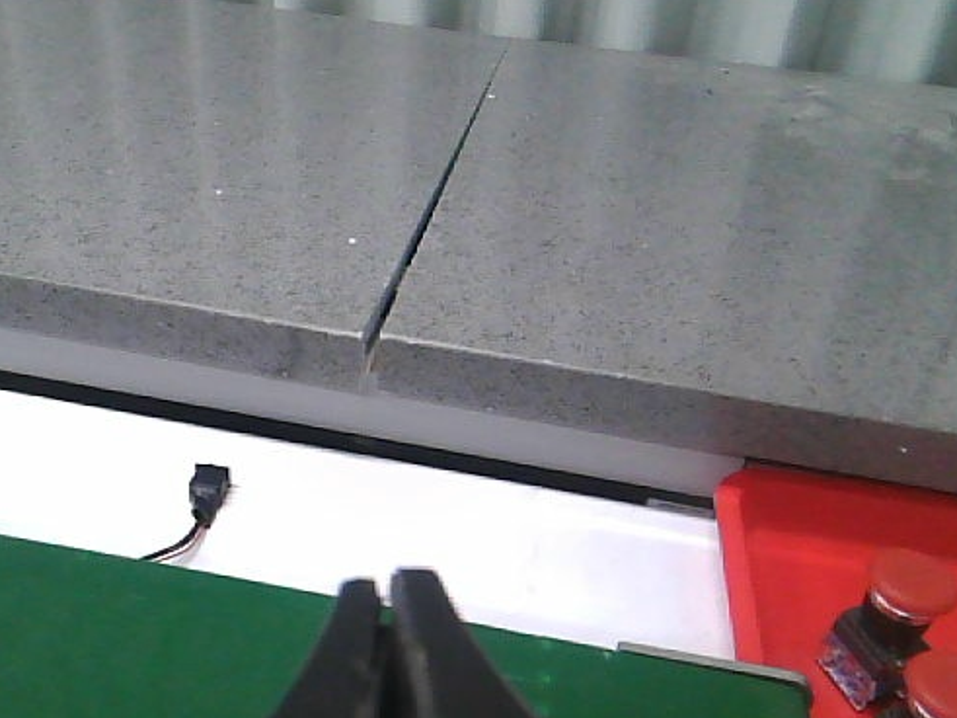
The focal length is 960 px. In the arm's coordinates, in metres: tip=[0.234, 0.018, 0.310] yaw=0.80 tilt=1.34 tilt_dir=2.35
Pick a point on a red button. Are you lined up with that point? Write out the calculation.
Red button: pixel (956, 693)
Going straight down, the gripper lands: below the picture
Gap right in the picture ~ 0.237 m
Gap up in the picture ~ 0.171 m
Picture right, in the arm's axes = (cos(yaw), sin(yaw)) = (cos(0.80), sin(0.80)) = (0.697, 0.717)
Picture up, in the arm's axes = (-sin(yaw), cos(yaw)) = (-0.717, 0.697)
Move = gap right * picture right + gap up * picture up = 0.237 * (0.697, 0.717) + 0.171 * (-0.717, 0.697) = (0.043, 0.289) m
Goal = tip + move = (0.234, 0.018) + (0.043, 0.289) = (0.277, 0.307) m
Length of the move = sqrt(0.043**2 + 0.289**2) = 0.292 m
Lined up (within 0.02 m)? 0.292 >= 0.02, so no
